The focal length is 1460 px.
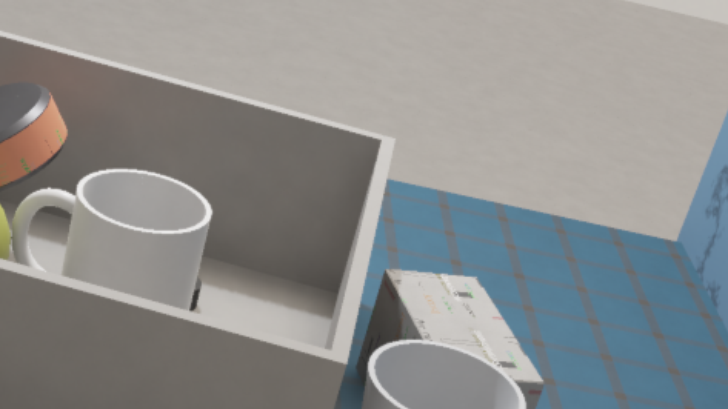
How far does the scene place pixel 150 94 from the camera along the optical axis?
3.125 ft

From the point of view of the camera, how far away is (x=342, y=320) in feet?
2.36

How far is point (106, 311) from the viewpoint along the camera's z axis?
0.69 meters

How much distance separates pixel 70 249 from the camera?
831 millimetres

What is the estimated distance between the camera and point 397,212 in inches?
45.37

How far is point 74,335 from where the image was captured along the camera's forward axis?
2.270 feet

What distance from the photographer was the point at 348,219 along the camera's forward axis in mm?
974

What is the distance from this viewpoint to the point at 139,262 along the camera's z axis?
81.0 centimetres

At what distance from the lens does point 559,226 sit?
120.9 centimetres
